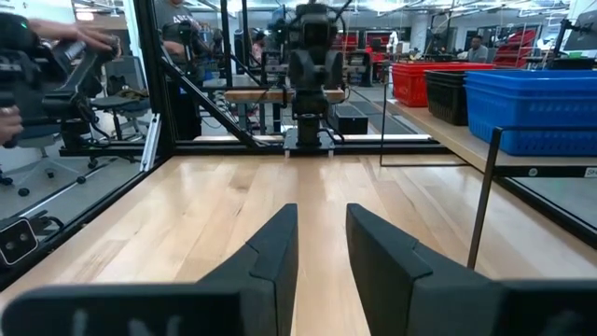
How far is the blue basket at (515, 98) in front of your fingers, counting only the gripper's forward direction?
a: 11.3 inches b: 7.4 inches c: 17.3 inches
b: 7.4 inches
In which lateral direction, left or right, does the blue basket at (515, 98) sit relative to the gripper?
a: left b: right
b: right
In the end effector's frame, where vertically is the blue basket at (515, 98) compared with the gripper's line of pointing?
Up by 0.8 inches.
